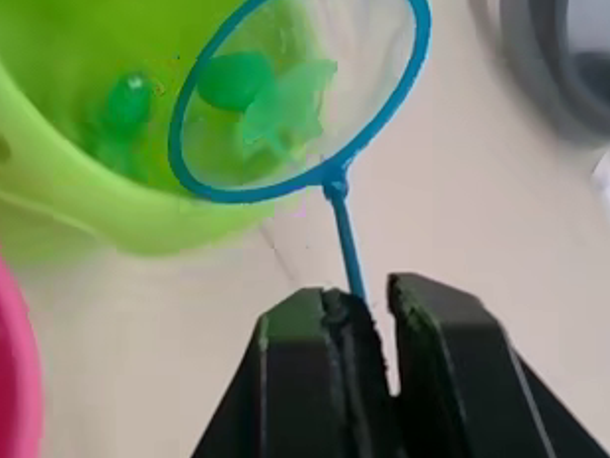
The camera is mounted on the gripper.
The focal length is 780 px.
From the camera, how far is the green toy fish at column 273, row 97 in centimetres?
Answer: Roughly 19.8 cm
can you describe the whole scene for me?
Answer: a dark gripper is holding the handle of a blue net over the edge of a lime green bucket on a pale surface. a few small green toys can be seen in or through the net and in the bucket. there's something pink at the left edge and something grey in the top right corner.
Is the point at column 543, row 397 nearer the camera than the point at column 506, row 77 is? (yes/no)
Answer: Yes
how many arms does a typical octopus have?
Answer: a typical octopus has eight arms.
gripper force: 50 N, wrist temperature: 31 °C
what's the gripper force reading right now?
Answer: the gripper force is 50 N.
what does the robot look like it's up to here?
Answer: it seems to be scooping small toys with a net at the bucket.
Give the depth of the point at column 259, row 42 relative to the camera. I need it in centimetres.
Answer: Roughly 20.1 cm
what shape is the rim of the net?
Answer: it's a rounded oval loop.
